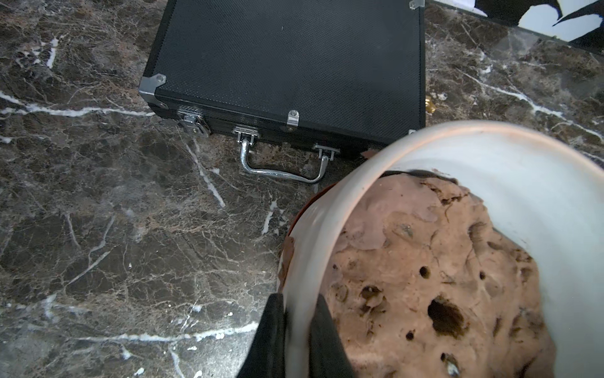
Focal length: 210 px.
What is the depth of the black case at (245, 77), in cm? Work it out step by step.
True size ≈ 29.9 cm
Edges: (142, 77), (424, 77)
Size in the image = 424 − 142 = 282 px
Depth = focal length × true size ÷ size in the image = 210 × 29.9 ÷ 282 = 22.3 cm
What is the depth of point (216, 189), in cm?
24.7
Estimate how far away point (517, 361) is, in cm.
12.4
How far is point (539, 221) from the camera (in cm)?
12.7
